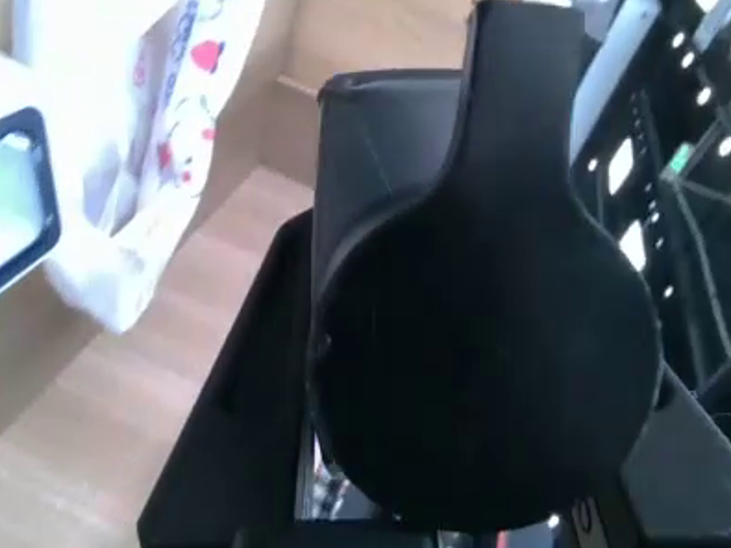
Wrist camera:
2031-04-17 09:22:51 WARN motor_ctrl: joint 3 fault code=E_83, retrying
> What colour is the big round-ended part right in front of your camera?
It is black.
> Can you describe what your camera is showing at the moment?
A large black paddle-shaped object fills the middle of the view, with a white plastic bag with red and blue print on the left, a pale wooden surface below it, and dark structures with bright lights on the right.
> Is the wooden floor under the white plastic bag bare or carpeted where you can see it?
The visible wooden surface is bare, with no carpet on it.
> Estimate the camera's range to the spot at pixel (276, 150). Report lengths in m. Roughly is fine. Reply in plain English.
Roughly 0.89 metres from the viewpoint.
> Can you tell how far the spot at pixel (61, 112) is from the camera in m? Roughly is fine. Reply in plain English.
Roughly 0.36 metres from the viewpoint.
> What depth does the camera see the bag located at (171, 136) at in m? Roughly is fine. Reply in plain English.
Around 0.52 metres.
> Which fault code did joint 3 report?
E_83
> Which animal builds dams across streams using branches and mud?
The beaver
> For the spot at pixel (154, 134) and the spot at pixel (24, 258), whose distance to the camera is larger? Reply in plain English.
The spot at pixel (154, 134) is farther.
